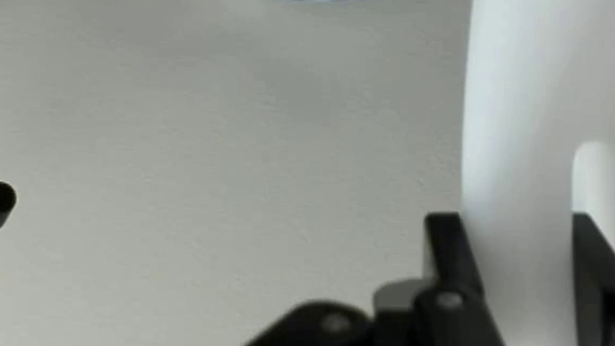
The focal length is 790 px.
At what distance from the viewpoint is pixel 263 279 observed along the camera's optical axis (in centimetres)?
118.9

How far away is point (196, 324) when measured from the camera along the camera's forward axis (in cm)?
120.1

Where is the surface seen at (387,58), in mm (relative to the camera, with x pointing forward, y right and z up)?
(1218, 124, 177)

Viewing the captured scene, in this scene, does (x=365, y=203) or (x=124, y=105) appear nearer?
(x=365, y=203)

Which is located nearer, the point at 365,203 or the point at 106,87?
the point at 365,203

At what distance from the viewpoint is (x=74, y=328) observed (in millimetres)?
1262

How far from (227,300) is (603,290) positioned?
109.2 cm

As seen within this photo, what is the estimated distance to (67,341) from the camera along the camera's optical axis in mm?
1260

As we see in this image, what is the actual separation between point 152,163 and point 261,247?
0.240 metres

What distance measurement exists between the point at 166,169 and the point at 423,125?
421 mm

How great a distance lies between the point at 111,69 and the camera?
1.369 metres

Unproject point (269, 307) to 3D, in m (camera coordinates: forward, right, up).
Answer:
(1.175, -0.055, -0.199)

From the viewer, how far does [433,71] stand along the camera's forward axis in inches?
46.86

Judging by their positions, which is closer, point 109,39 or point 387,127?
point 387,127

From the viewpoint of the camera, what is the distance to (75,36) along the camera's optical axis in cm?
140.9

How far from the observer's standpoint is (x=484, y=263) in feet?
0.506

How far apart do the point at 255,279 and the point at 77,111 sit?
0.444m

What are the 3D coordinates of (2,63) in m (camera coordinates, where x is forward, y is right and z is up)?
(1.443, -0.537, 0.195)

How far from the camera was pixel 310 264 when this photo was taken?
1.173 m

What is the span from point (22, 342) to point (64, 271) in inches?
5.00

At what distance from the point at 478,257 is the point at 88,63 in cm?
131.3
